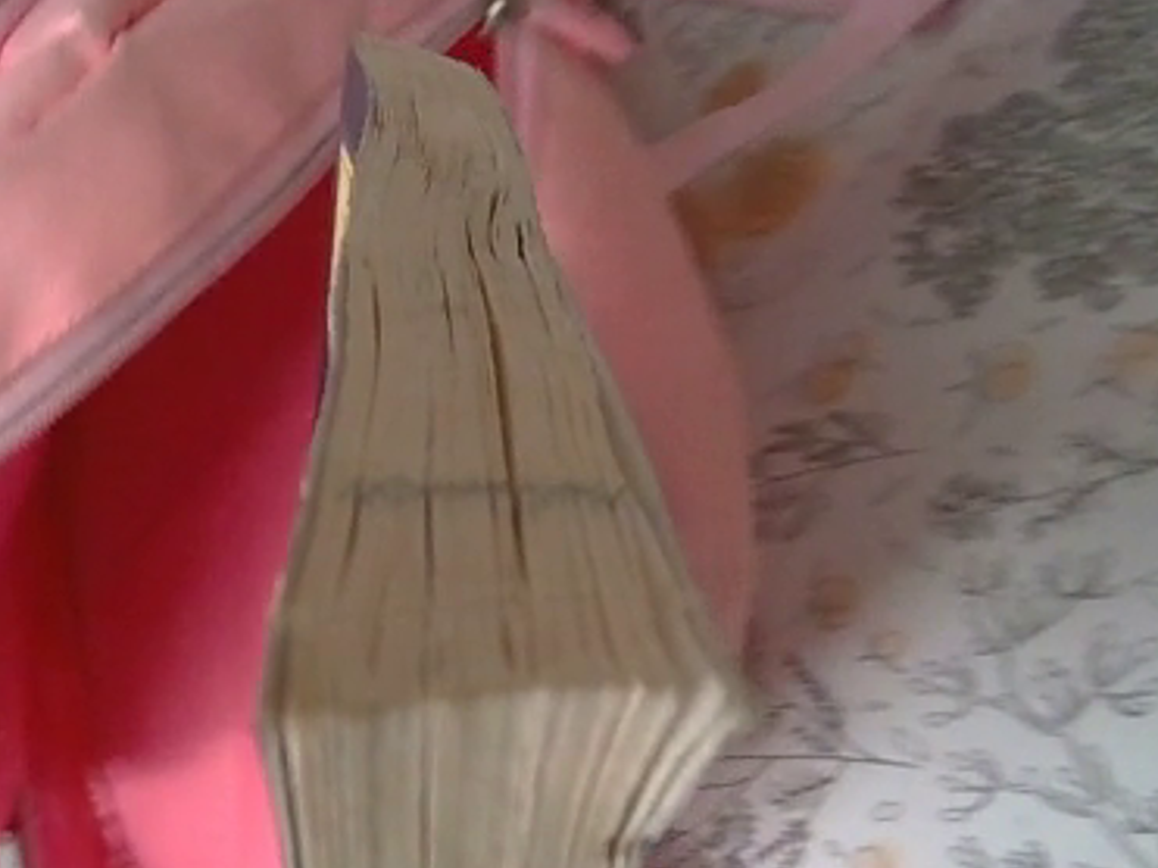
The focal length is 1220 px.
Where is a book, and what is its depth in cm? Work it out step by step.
Pixel: (497, 666)
Edges: (267, 681), (718, 745)
Size in pixels = sqrt((718 - 267)**2 + (745 - 681)**2) = 456 px
Physical size ~ 2.0 cm
Depth = focal length * physical size / size in pixels = 1220 * 2.0 / 456 = 5.4 cm
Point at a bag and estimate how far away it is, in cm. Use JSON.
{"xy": [14, 192], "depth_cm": 18.7}
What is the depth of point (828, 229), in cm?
34.3
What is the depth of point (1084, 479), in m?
0.281
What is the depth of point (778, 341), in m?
0.346
